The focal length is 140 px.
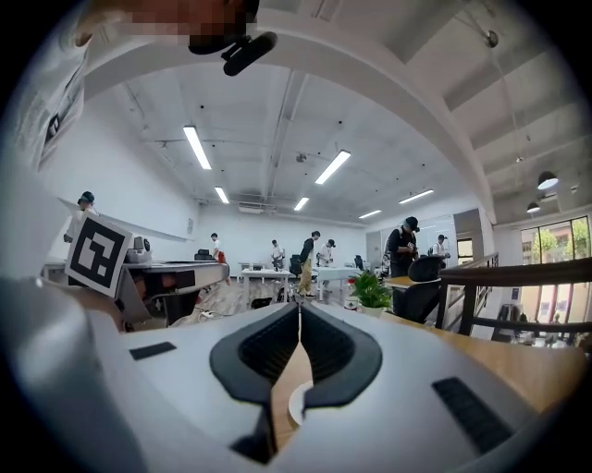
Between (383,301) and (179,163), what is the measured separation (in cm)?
489.0

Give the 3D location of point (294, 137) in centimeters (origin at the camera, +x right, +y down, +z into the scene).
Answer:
(-10.5, -219.6, 273.7)

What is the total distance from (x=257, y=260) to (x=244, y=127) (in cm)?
453.1

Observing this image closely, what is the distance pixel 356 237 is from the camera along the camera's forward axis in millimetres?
6474

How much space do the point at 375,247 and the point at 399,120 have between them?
5136 millimetres

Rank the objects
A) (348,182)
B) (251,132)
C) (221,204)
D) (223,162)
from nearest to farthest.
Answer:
(251,132), (223,162), (348,182), (221,204)

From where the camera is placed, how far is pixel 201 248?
4996 mm

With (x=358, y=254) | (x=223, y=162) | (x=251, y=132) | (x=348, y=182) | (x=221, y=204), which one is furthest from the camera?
(x=358, y=254)

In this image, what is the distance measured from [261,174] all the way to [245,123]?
1.82 m

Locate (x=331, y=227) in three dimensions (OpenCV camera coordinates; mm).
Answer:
(1476, -360, 6284)

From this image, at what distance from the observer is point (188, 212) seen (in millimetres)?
4297

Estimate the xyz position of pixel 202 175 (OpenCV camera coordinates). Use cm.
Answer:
(-304.8, -187.4, 367.5)

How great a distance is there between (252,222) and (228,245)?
1335mm

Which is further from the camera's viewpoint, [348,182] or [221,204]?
[221,204]

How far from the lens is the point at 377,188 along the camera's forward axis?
4765mm

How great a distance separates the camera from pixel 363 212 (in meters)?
6.56

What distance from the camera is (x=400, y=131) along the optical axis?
7.220 ft

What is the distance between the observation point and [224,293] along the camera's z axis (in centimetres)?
334.0

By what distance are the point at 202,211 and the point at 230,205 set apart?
1270 millimetres

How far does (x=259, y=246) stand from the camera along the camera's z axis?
219.08 inches

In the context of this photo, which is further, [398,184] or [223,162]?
[398,184]

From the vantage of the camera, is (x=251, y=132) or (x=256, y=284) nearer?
(x=251, y=132)

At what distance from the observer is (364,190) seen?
5028mm
